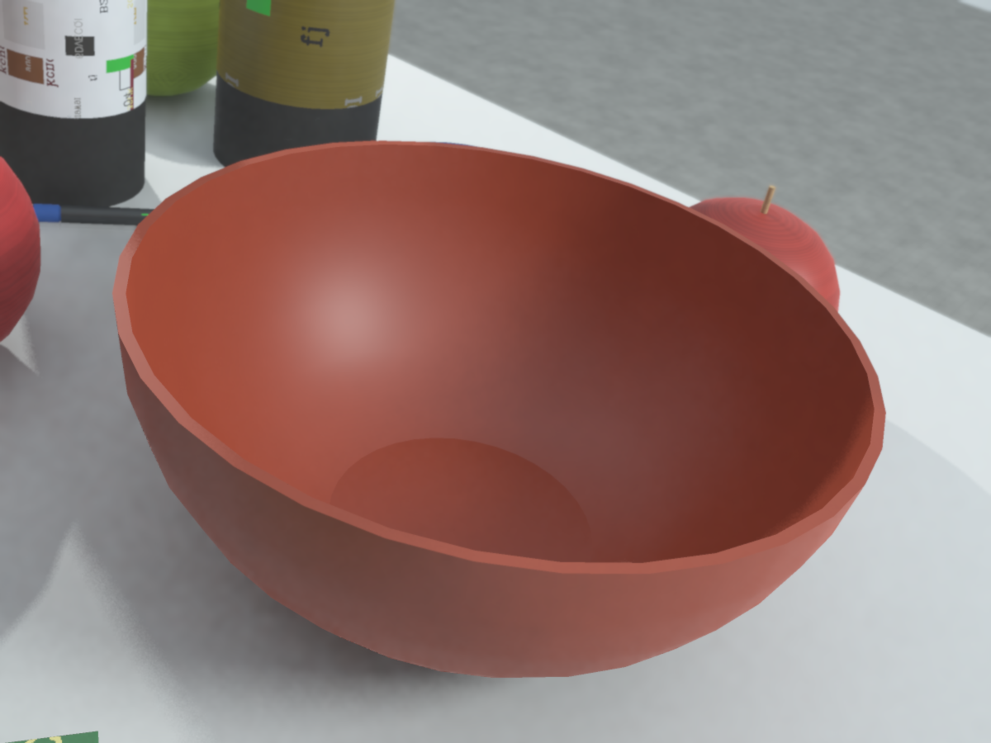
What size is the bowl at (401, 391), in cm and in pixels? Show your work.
Actual size ≈ 17.0 cm
Opposite edges: (116, 320), (850, 504)
Size in the image = sqrt((850 - 116)^2 + (504 - 320)^2) = 757 px
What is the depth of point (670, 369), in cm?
36.9
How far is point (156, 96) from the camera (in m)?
0.56
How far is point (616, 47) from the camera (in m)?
2.98
